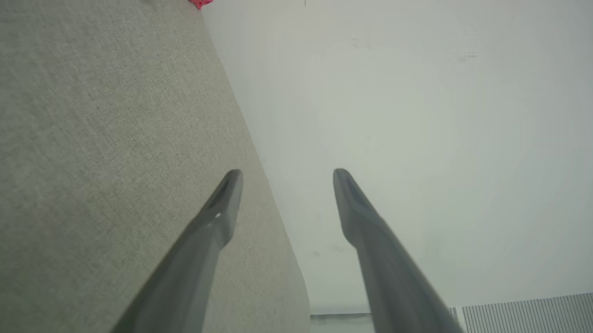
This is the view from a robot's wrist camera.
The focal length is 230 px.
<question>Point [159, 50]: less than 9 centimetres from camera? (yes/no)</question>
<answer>no</answer>
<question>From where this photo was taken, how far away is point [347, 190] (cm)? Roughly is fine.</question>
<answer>9 centimetres</answer>
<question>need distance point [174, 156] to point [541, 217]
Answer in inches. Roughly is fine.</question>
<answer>47 inches</answer>
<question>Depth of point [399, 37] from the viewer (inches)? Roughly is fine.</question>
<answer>21 inches</answer>
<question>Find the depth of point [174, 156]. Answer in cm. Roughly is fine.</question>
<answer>22 centimetres</answer>
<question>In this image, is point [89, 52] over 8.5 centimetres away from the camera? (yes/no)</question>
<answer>yes</answer>
